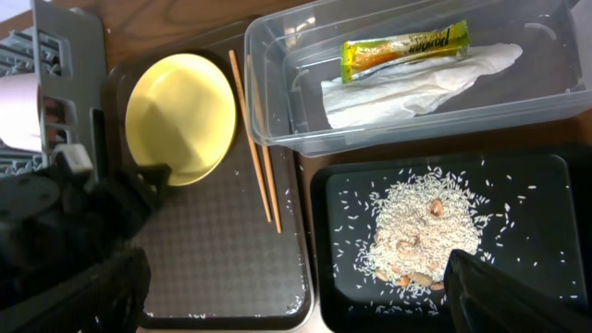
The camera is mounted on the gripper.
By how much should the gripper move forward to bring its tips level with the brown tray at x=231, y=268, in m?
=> approx. 0.238 metres
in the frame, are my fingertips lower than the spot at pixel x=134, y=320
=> no
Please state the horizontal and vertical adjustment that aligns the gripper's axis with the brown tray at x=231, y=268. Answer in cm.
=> 8.5 centimetres left, 22.5 centimetres down
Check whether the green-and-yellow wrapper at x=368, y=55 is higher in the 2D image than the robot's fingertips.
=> yes
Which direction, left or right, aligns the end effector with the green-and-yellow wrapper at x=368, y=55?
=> right
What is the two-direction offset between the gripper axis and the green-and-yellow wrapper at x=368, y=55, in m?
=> 0.081 metres right, 0.045 metres up
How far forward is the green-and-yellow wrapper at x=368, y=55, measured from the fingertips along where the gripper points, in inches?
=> approx. 11.0 inches
